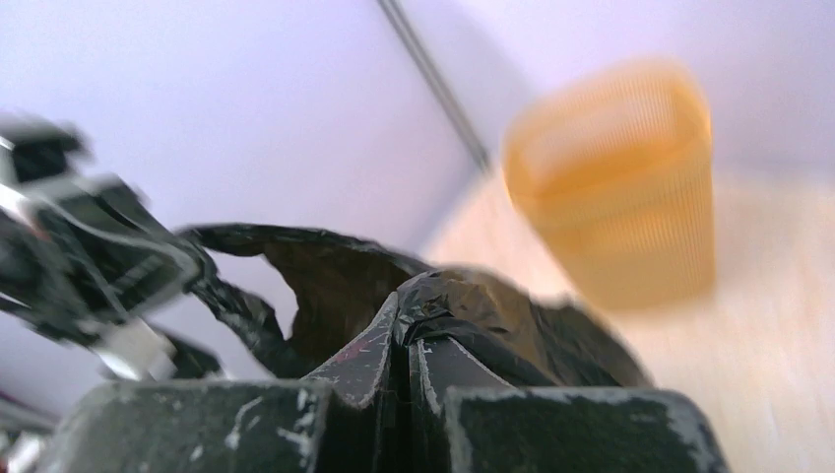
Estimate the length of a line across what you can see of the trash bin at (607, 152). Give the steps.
Physical size ≈ 24.8 cm
Edges: (509, 195), (711, 179)
Apparent size = sqrt((711 - 509)^2 + (195 - 179)^2) = 203 px
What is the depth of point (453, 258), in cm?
107.6
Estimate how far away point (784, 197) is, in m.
0.717
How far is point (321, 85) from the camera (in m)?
0.890
